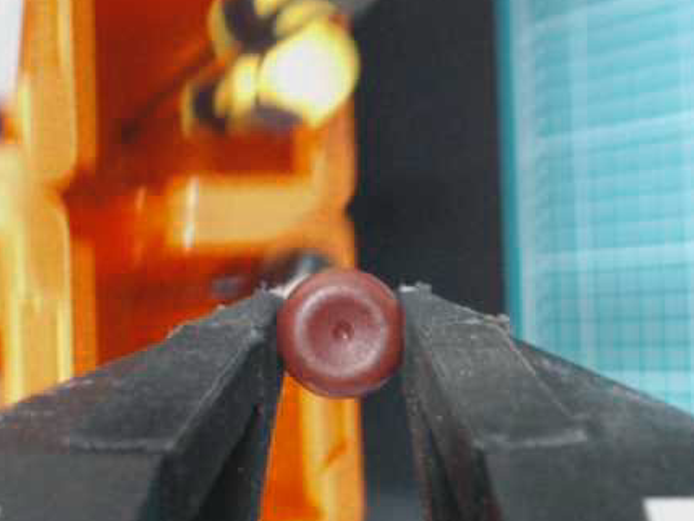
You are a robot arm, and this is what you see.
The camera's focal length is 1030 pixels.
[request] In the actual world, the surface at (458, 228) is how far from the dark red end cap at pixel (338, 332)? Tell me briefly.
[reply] Somewhere around 34.7 centimetres.
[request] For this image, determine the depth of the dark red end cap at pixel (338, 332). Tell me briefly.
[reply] 14.3 centimetres, roughly.
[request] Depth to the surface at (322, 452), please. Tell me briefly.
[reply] Roughly 32.7 centimetres.
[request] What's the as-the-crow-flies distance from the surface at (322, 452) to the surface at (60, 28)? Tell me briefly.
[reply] My estimate is 15.1 centimetres.
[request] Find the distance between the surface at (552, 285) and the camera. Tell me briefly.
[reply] 44.7 centimetres from the camera.
